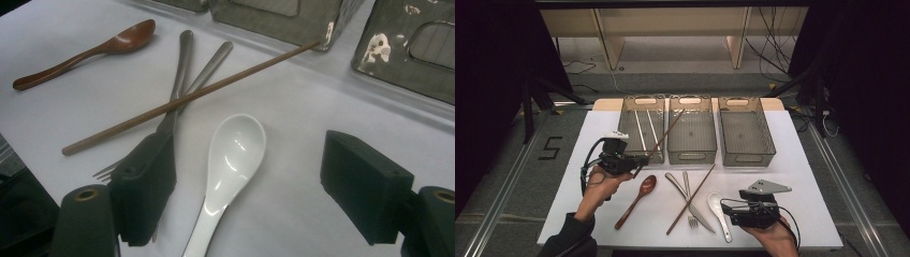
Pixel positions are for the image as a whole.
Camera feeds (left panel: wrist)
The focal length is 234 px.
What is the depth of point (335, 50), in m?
0.235
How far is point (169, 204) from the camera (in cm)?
17.6
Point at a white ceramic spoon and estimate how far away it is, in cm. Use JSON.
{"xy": [230, 161], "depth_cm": 17.4}
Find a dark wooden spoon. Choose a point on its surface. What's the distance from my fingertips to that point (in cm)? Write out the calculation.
Where the fingertips would meet: pixel (245, 141), depth ≈ 11.2 cm
Dark wooden spoon: pixel (85, 52), depth ≈ 27.9 cm
Forward = object depth - fingertip depth = 27.9 - 11.2 = 16.7 cm
Right of the fingertips ≈ -18.0 cm
Down from the fingertips ≈ -9.8 cm
Distance = √(forward² + right² + down²) = √(16.7² + (-18.0)² + (-9.8)²) = 26.4 cm
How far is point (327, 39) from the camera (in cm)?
22.2
